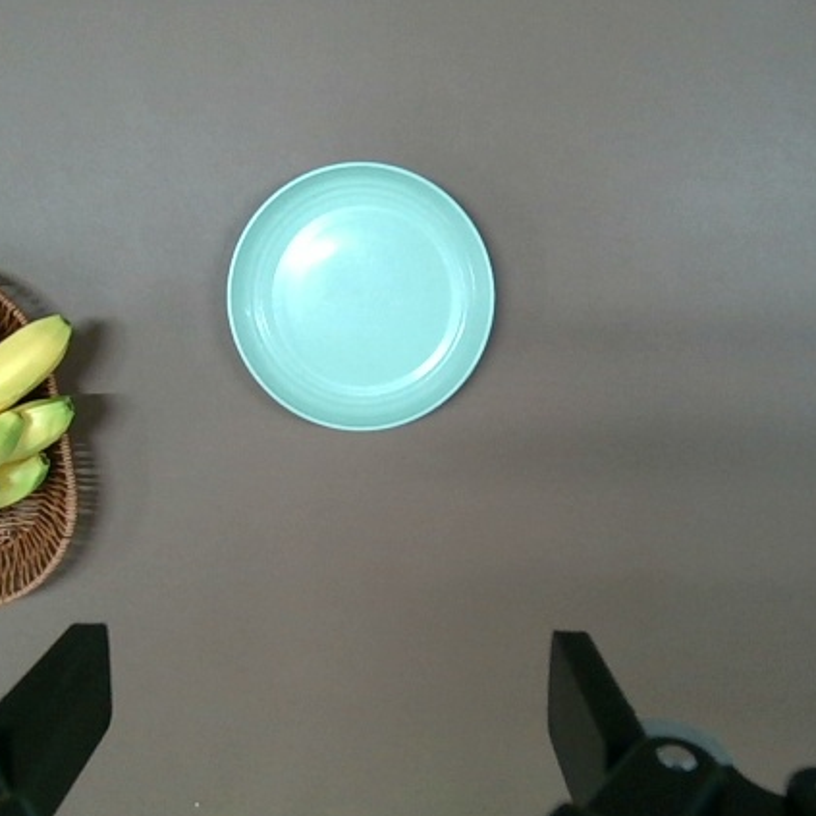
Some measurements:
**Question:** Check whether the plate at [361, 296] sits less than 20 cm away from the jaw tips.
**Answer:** no

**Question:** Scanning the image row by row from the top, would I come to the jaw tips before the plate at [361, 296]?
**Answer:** no

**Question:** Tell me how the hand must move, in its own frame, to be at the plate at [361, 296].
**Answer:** left 0.3 cm / up 9.8 cm / forward 42.2 cm

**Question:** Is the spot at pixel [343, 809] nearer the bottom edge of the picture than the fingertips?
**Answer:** yes

